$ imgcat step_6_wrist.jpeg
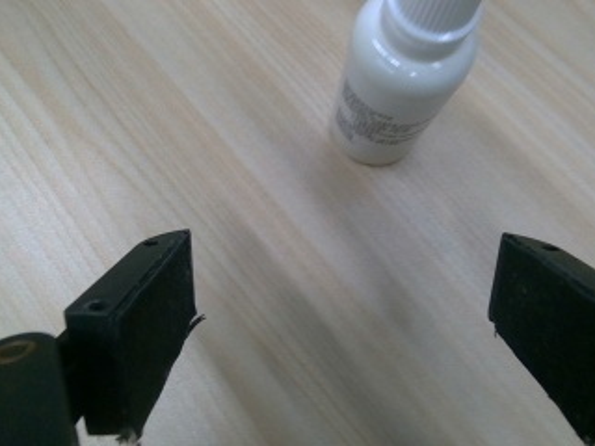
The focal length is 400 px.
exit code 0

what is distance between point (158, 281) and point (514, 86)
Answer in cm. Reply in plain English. That's roughly 14.6 cm.
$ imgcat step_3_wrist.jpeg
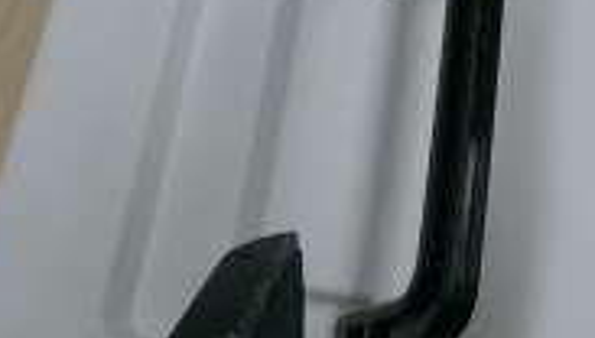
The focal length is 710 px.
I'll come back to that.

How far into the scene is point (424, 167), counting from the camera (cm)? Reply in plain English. Depth: 16.3 cm.
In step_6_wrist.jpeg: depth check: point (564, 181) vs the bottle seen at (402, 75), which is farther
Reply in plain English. The more distant is point (564, 181).
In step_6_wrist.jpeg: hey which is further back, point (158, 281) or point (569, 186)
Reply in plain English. The farther one is point (569, 186).
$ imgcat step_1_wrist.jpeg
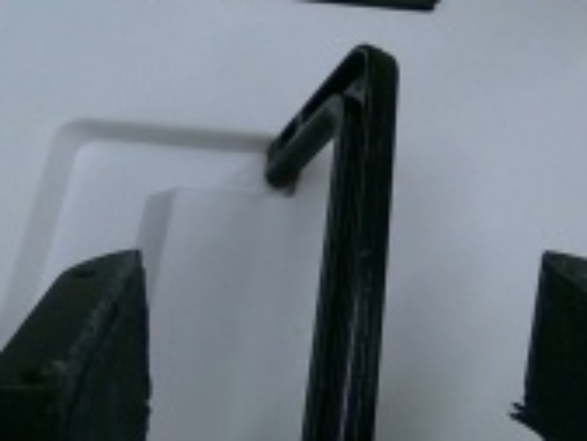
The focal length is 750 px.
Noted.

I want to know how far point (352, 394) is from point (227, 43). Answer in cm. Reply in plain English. Estimated: 11.5 cm.
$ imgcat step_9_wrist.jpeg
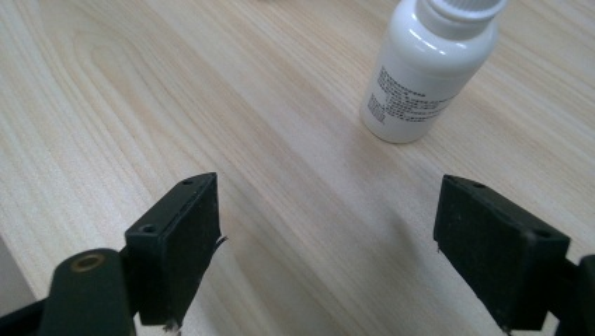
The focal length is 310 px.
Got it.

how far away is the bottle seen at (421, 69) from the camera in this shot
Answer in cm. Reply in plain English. The depth is 8.7 cm.
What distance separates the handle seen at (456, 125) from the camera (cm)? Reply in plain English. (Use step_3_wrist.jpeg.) Approximately 11.7 cm.
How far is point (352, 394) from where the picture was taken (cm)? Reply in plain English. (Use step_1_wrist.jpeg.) I'd estimate 10.8 cm.
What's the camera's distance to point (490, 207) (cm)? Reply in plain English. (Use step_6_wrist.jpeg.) It's about 14.1 cm away.
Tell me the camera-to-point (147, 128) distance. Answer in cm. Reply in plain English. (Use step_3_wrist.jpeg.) Around 18.1 cm.
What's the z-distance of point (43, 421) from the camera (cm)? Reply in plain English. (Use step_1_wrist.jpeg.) Close to 6.8 cm.
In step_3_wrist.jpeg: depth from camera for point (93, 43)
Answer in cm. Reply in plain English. I'd estimate 19.3 cm.
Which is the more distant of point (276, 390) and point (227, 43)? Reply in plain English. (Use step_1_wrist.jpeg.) Point (227, 43) sits farther back.
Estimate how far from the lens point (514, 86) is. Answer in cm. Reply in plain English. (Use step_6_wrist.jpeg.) It's roughly 15.1 cm from the lens.
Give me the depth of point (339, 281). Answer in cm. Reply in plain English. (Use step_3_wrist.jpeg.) About 15.6 cm from the camera.
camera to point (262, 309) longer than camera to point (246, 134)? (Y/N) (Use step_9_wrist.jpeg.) N
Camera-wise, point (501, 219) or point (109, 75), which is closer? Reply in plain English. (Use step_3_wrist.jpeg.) Should be point (501, 219).
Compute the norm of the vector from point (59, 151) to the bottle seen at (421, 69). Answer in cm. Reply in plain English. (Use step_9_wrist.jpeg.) I get 14.2 cm.
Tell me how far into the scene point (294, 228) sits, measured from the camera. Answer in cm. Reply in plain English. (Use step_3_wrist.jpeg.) It's roughly 16.3 cm from the lens.
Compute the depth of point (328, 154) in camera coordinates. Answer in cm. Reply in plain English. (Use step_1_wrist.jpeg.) The camera is 18.1 cm from point (328, 154).
